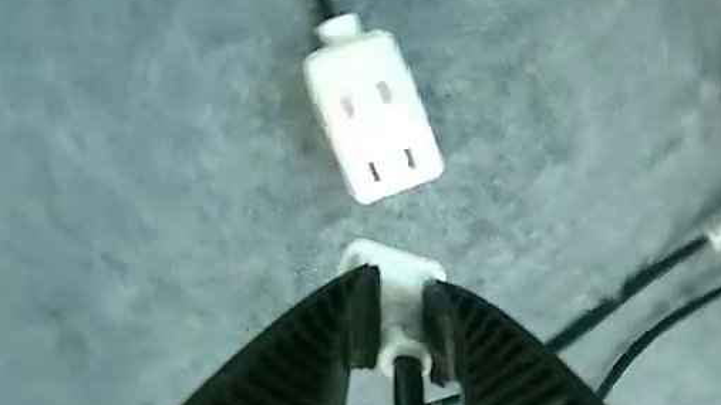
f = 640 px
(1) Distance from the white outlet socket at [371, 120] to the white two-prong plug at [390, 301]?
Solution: 7.7 centimeters
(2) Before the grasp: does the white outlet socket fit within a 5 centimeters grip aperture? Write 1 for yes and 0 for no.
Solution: 1
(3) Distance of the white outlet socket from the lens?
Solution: 19.2 centimeters
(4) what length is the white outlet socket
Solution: 5.7 centimeters
